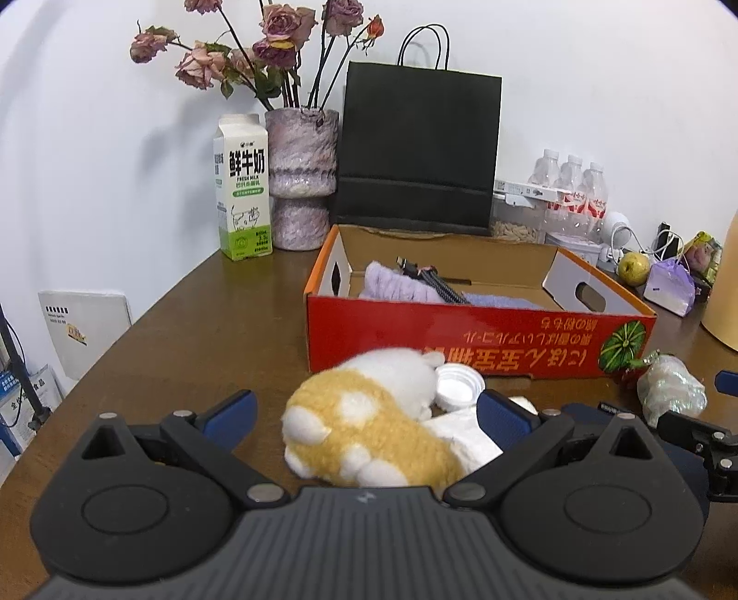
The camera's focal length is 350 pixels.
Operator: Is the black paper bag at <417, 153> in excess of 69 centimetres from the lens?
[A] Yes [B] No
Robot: B
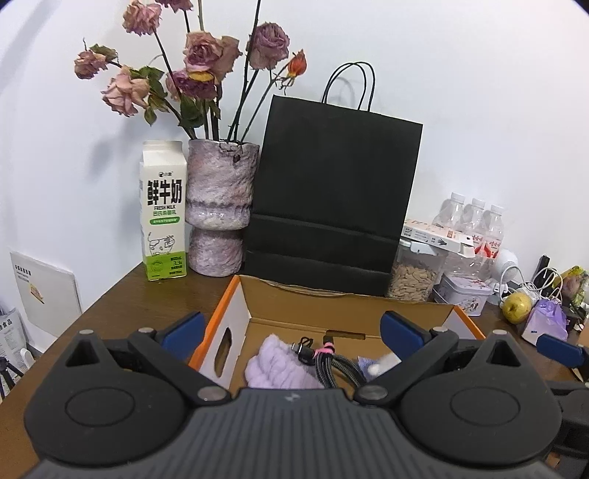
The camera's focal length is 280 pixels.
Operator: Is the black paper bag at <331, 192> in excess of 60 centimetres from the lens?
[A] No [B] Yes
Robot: A
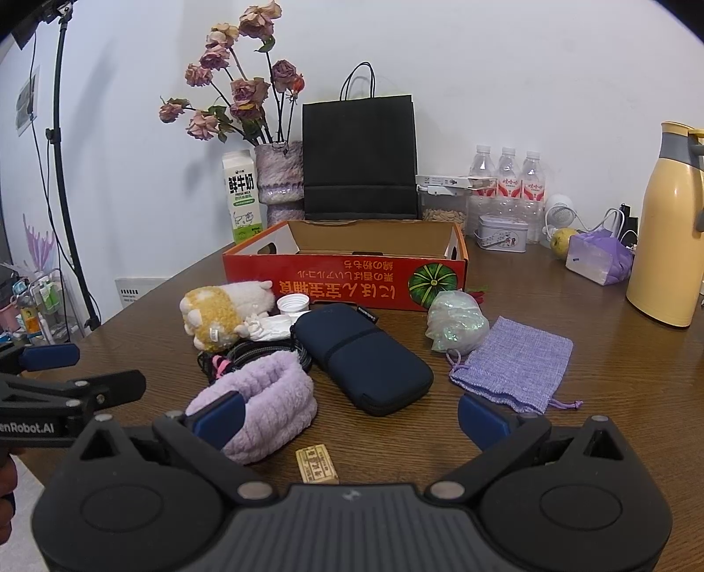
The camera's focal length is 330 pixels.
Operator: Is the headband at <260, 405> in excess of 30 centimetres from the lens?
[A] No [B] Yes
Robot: A
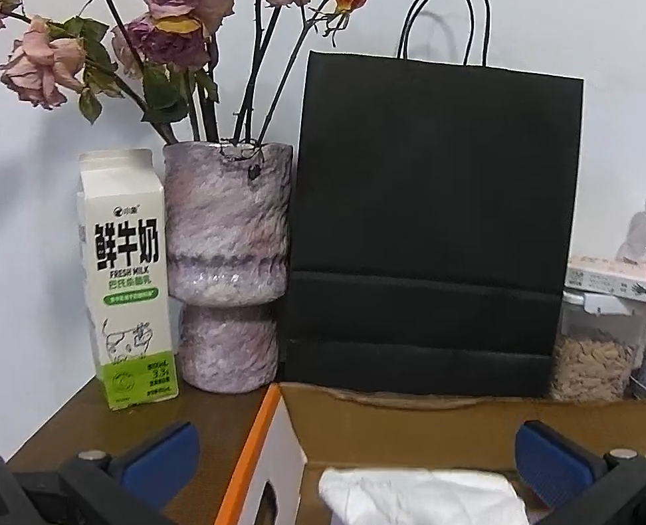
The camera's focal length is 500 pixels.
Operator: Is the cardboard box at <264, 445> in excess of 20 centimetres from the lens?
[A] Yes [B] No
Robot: A
